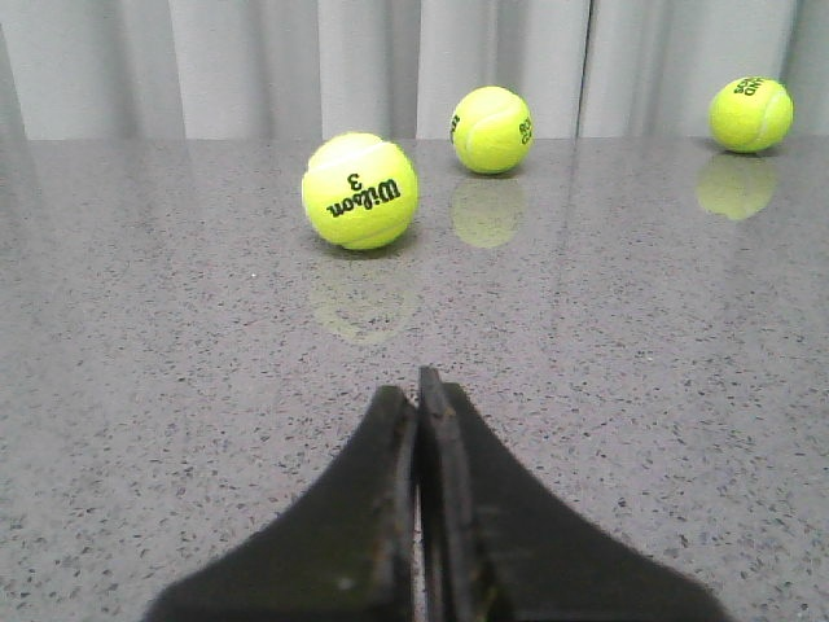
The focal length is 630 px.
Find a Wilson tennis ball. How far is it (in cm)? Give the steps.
Pixel: (753, 110)
Edge pixels: (751, 77), (751, 152)
Apparent span = 152 - 77 = 75 px
True span: about 6.5 cm
Distance from the camera = focal length * true span / apparent span = 630 * 6.5 / 75 = 54.6 cm
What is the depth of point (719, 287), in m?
0.34
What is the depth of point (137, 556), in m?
0.19
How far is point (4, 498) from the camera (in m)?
0.21
